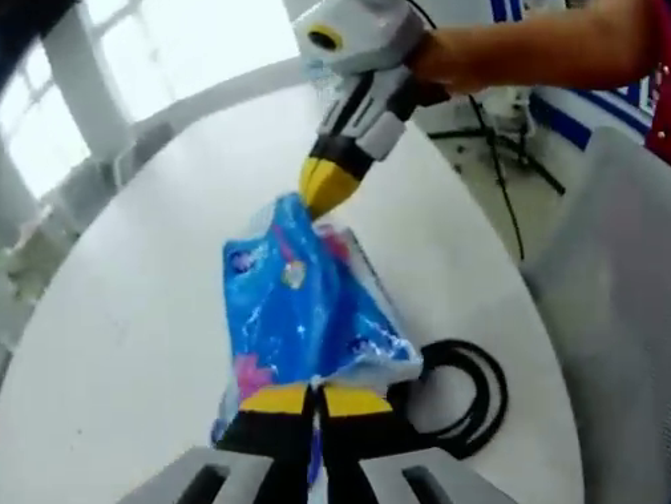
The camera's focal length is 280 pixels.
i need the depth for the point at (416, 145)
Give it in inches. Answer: 21.3in from the camera.
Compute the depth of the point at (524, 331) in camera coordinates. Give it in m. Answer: Depth: 0.226m.
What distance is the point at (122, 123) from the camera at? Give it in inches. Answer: Around 74.6in.
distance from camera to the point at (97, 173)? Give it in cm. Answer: About 169.6cm from the camera.
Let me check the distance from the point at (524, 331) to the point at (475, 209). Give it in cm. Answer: That's roughly 19.7cm.
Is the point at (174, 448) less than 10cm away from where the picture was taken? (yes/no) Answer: no
